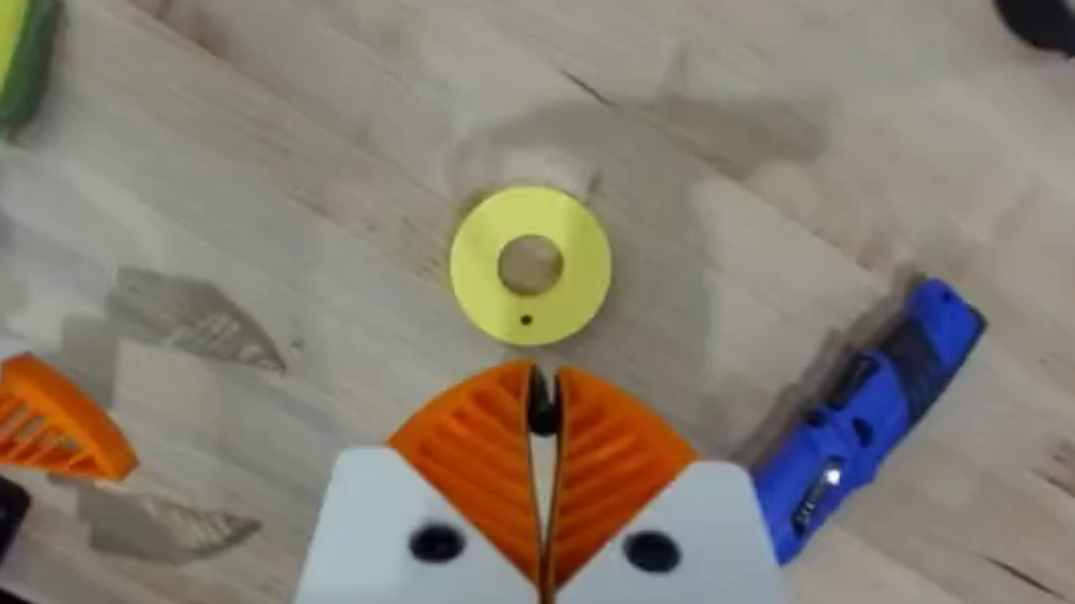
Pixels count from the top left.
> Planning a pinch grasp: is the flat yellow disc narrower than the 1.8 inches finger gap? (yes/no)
no
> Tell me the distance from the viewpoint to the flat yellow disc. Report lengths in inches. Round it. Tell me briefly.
The distance from the camera to the flat yellow disc is 17 inches.
